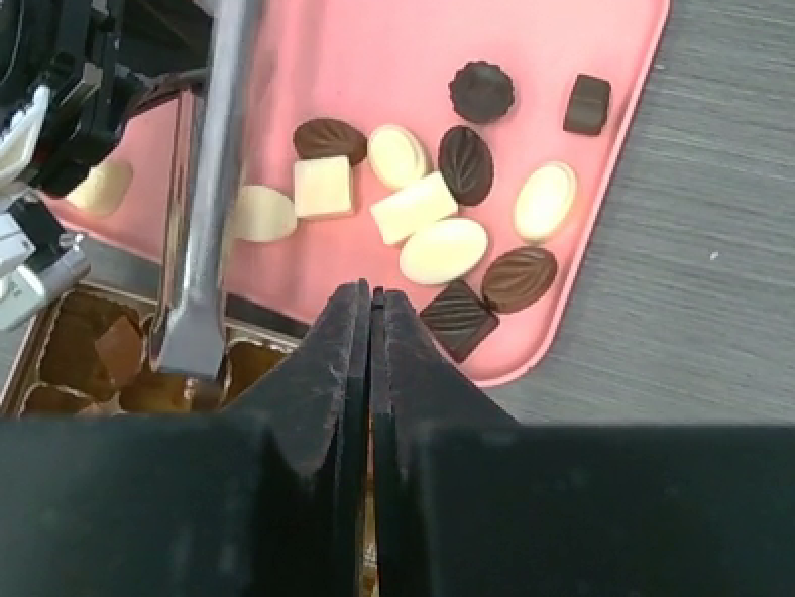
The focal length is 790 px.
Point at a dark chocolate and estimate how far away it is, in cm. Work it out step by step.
Location: (467, 166)
Opposite edges: (466, 128), (466, 204)
Size in the image = 204 - 128 = 76 px
True size: about 3.5 cm
Depth = focal length * true size / size in the image = 790 * 3.5 / 76 = 36.4 cm
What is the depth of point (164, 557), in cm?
3.1
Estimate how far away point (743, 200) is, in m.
0.335
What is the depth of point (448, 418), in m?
0.084
